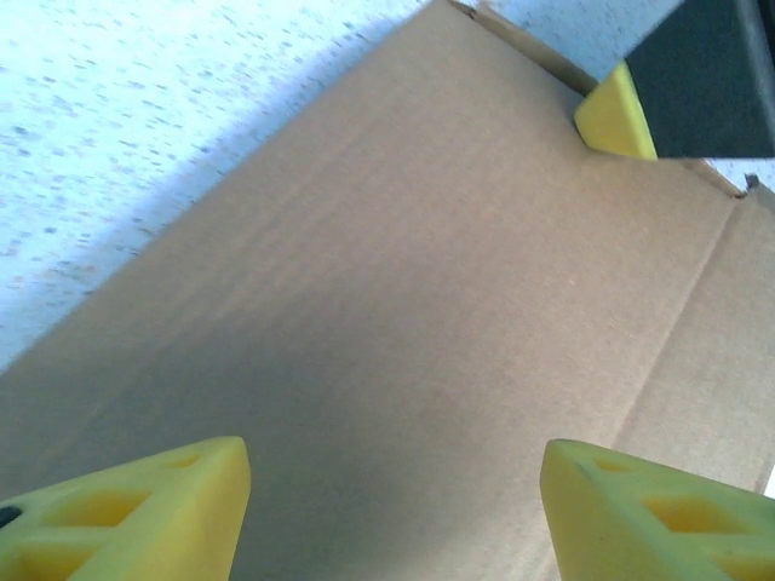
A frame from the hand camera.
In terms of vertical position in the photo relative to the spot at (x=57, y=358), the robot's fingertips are further down.
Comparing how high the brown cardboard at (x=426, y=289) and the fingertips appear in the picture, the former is higher.
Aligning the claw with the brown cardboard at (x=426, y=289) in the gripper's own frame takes 1.0 cm right and 0.1 cm up.
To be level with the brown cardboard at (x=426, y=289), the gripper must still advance 7.3 cm.
